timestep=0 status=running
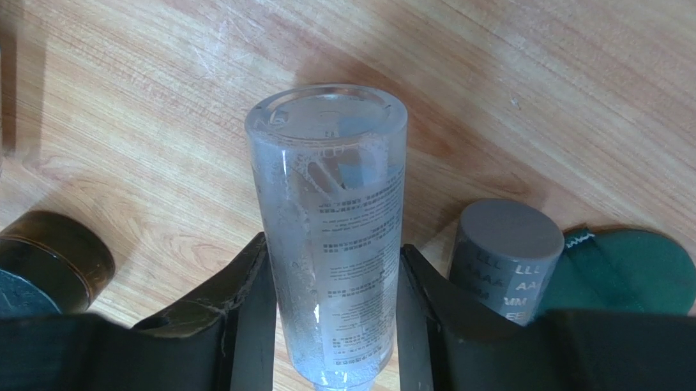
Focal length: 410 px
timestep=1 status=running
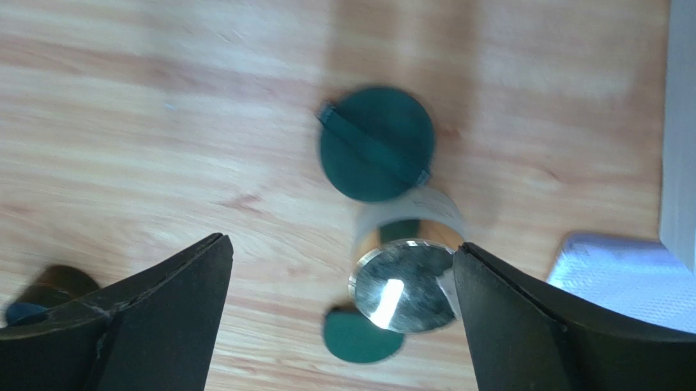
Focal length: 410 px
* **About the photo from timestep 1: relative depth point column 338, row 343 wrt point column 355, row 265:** 3.2 in
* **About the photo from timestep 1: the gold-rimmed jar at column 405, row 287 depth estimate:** 7.1 in
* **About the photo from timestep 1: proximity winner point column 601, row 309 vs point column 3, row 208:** Point column 601, row 309
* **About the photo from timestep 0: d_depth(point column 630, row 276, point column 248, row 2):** 1.0 in
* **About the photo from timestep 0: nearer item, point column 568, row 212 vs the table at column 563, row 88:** The table at column 563, row 88
